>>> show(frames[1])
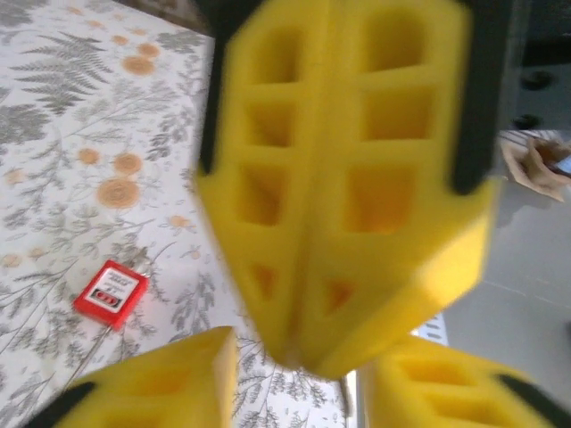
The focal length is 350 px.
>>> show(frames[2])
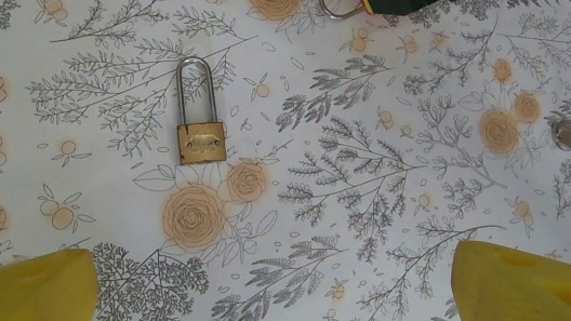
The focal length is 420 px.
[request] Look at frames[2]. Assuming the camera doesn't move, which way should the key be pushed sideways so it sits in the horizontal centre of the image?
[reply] Left
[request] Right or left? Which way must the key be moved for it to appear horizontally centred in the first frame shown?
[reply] Right
